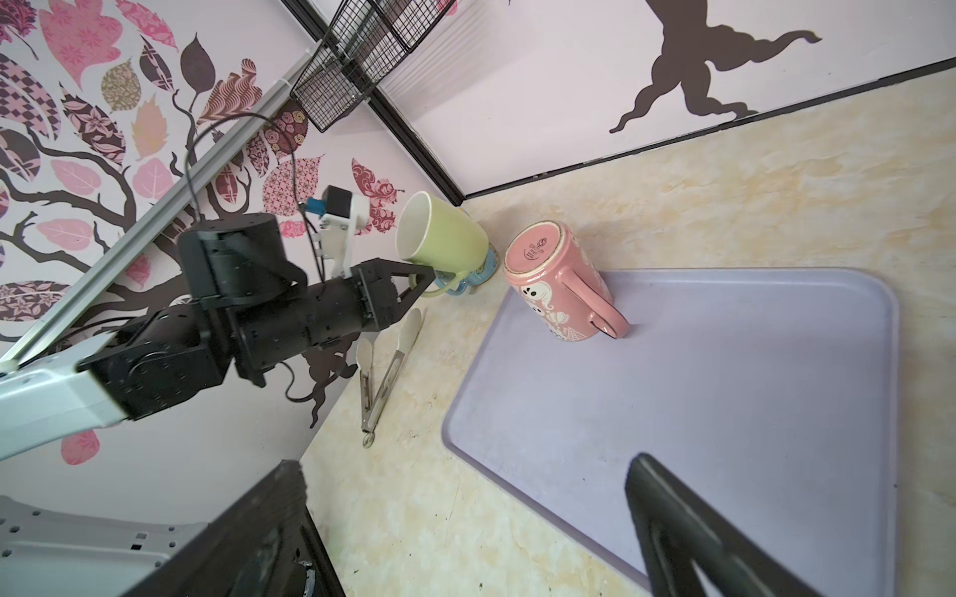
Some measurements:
How far is it, along the gripper's heading, from the fingertips to the pink mug seen at (553, 273)?
[A] 408 millimetres
[B] 255 millimetres
[B]

Could you work out how far sideways the hand needs to shift to line up with the pink mug seen at (553, 273)?
[A] 89 millimetres to the right
[B] 89 millimetres to the left
[A]

